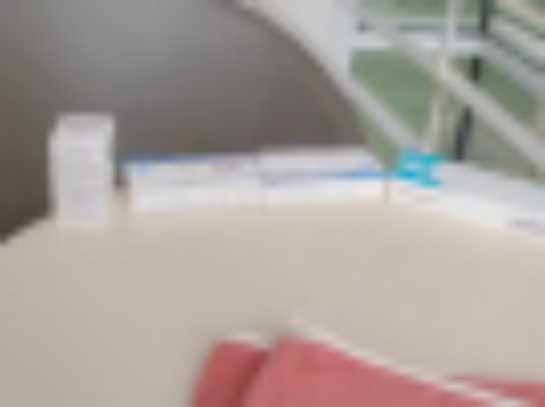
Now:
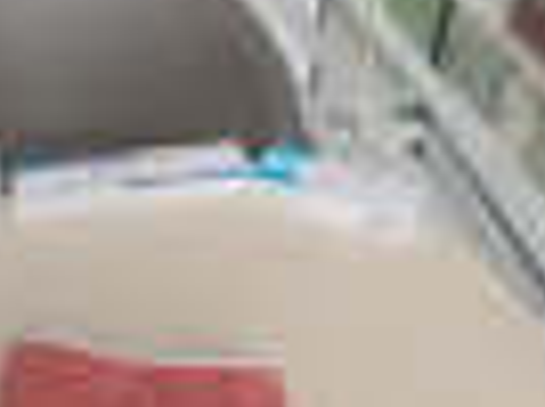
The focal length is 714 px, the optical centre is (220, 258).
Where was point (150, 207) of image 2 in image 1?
[282, 205]
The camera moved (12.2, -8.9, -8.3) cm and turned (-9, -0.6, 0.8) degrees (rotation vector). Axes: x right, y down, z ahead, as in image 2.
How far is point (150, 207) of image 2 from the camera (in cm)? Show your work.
Match in image 1: (282, 205)
Lens distortion: small
Corrected for the turn = (282, 205) rotated by (9, 0.6, -0.8) degrees = (290, 89)
Shift in x = 290 - 150 = 140 px
Pixels from centre = 290 - 220 = 70 px
Depth = (focal length * move right - pixels from centre * move ahead) / shift = (714 * 12.2 - 70 * (-8.3)) / 140 = (8710.8 - (-581)) / 140 = 9291.8 / 140 = 66.4 cm
